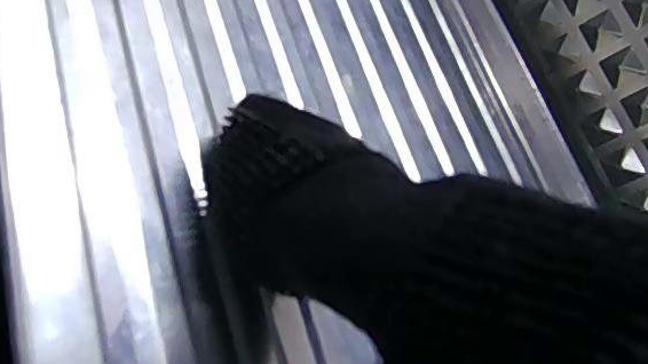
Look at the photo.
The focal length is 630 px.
Which is nearer in depth, the surface at column 563, row 22 or the surface at column 131, row 135? Answer: The surface at column 131, row 135 is closer.
How far would I have to move to get from the surface at column 313, row 234 to the surface at column 585, row 56 in a straight line? No need to be exact. Answer: It comes to 27 cm.
How far off is the surface at column 585, row 56 from whoever took this picture? No need to be exact. Answer: Approximately 31 cm.
